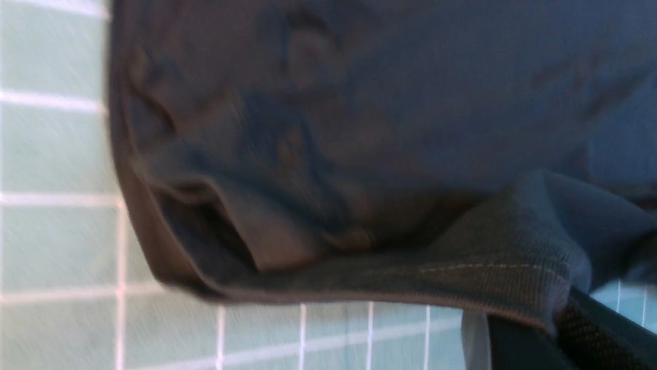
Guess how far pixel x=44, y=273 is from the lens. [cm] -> approximately 20 centimetres
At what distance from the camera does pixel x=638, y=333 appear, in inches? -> approximately 3 inches
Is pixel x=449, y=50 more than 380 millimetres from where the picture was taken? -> no
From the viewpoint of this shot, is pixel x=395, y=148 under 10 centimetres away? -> no
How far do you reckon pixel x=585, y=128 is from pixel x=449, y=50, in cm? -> approximately 12 centimetres
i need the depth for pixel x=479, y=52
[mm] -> approximately 276 millimetres
